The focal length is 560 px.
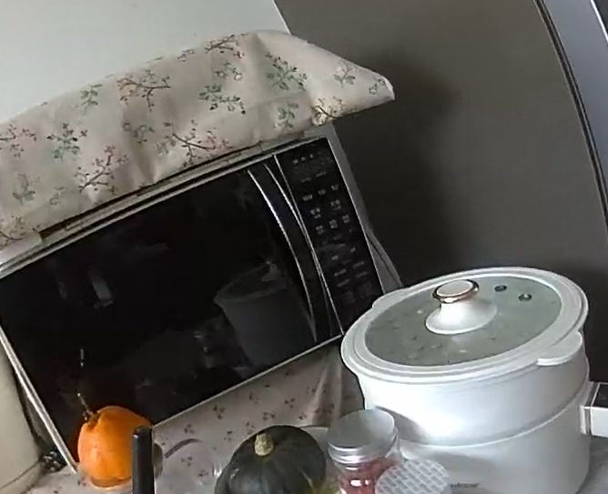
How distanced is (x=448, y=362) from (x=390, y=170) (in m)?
0.54

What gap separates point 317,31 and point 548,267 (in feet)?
1.73

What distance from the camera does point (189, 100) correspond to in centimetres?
60.8

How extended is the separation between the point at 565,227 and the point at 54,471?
0.73 meters

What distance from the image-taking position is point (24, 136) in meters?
0.54

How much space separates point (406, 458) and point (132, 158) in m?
0.40

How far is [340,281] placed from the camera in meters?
0.70

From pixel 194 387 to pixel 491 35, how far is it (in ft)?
1.83

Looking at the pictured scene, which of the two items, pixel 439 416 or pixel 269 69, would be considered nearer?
pixel 439 416

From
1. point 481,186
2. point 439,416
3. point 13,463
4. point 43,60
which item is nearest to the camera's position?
point 439,416

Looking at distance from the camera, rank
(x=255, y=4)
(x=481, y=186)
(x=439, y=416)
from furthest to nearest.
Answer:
(x=255, y=4), (x=481, y=186), (x=439, y=416)

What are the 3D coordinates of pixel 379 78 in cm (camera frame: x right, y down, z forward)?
(9.6, -20.2, 64.4)

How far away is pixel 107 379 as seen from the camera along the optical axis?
59.5 cm

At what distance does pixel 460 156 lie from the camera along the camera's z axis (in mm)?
760

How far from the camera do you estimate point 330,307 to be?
2.289 ft

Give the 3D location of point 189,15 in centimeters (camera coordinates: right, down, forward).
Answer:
(-17.1, -42.6, 94.4)

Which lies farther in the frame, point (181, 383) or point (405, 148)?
point (405, 148)

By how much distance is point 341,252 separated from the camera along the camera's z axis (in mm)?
698

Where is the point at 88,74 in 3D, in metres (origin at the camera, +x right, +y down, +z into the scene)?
(-0.335, -0.311, 0.877)

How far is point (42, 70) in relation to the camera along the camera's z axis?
848 mm

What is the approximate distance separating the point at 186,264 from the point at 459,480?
0.37 metres

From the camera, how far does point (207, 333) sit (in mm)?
645

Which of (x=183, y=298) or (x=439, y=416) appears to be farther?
(x=183, y=298)
